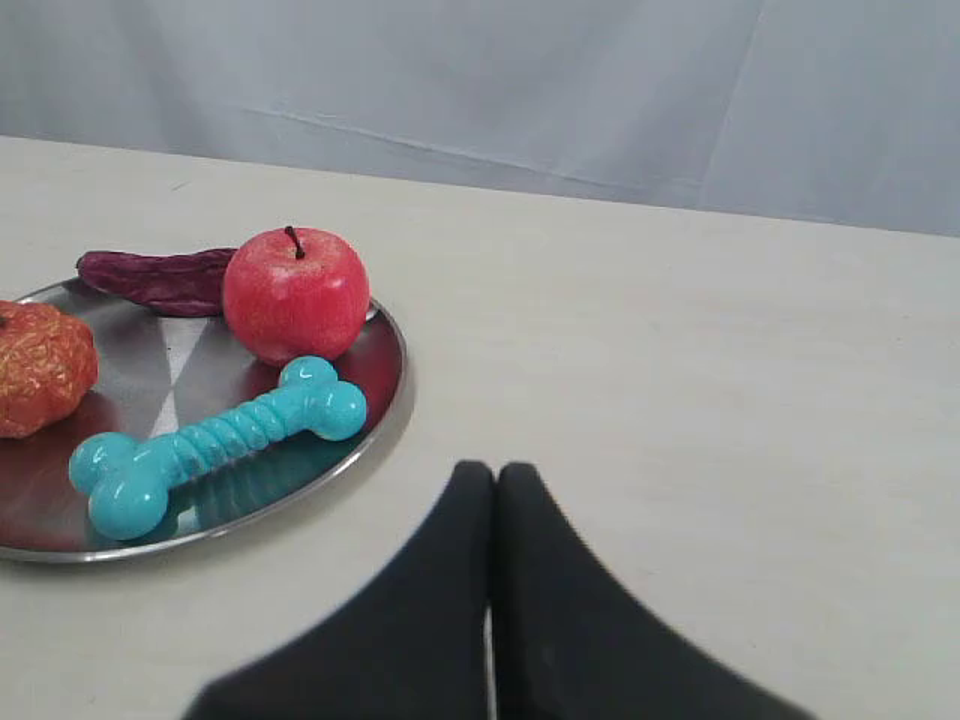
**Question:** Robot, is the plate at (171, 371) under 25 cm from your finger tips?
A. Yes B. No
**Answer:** B. No

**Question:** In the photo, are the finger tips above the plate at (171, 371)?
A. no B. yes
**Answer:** A. no

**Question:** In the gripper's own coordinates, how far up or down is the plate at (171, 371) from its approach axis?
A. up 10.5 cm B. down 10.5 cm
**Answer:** B. down 10.5 cm

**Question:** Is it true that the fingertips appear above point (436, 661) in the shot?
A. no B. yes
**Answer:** B. yes

